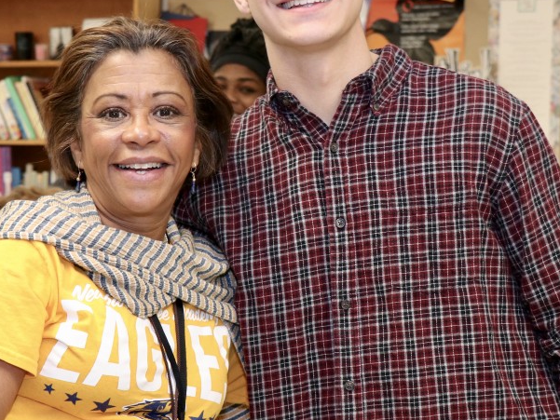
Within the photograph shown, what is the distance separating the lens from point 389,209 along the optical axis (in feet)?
4.96

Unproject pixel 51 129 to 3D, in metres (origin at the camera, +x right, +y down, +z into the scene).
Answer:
(-0.31, -0.11, 1.59)

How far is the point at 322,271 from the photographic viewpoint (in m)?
1.52

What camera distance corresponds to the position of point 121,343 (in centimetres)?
141

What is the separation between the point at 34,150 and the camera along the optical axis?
6.01 meters

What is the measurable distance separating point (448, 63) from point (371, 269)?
4026mm

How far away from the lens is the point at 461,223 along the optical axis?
4.88 ft

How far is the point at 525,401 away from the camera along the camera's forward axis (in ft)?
4.84

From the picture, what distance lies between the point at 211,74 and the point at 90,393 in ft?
1.62

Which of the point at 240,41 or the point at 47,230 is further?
the point at 240,41

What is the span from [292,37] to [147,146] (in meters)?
0.23

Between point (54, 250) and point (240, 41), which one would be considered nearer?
point (54, 250)

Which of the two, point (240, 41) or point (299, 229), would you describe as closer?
point (299, 229)

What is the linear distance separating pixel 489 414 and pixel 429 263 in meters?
0.20

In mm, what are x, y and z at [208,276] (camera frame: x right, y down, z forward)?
(-95, 87, 1547)

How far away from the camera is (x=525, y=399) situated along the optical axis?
4.84 ft

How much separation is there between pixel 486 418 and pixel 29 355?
1.86 feet

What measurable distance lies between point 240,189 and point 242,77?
5.59 ft

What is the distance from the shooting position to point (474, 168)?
4.89 ft

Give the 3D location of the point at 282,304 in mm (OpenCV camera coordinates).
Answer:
(3, 124, 1543)

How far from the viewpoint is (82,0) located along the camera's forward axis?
19.6ft
